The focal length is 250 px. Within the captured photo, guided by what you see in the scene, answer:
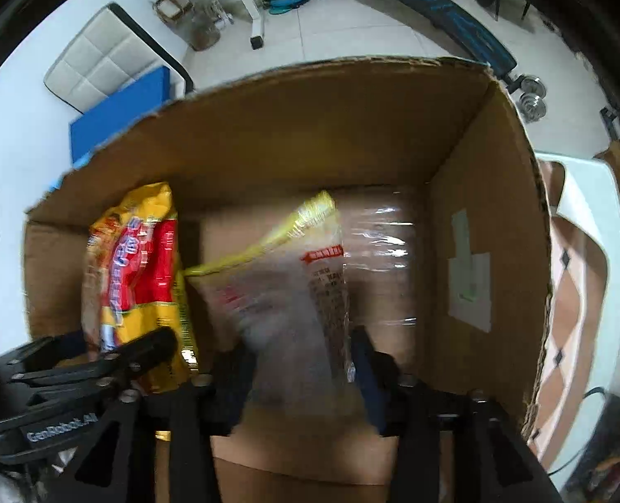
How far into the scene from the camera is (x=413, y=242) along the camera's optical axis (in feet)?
0.50

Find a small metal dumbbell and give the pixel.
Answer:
(532,98)

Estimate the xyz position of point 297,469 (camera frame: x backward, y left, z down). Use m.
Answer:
(-0.157, 0.010, 0.186)

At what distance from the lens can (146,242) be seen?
0.352 feet

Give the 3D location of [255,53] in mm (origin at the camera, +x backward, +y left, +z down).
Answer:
(-1033, 284, -1070)

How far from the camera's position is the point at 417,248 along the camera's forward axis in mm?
151

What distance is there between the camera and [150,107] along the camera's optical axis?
47.4cm

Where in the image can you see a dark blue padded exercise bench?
(462, 28)

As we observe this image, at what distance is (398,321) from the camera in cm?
15.3

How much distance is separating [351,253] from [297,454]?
16.8 centimetres

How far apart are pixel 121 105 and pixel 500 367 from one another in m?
0.84

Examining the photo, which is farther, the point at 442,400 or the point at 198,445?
the point at 442,400

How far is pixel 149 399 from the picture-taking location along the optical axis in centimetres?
5.6

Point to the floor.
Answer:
[346, 33]

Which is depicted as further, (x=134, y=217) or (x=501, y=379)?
(x=134, y=217)

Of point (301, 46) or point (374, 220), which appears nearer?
point (374, 220)

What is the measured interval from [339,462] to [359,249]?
172 millimetres

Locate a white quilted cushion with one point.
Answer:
(99,63)

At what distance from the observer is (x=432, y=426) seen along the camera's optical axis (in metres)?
0.05

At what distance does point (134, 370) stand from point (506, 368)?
0.452ft

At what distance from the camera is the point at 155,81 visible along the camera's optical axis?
0.47 metres
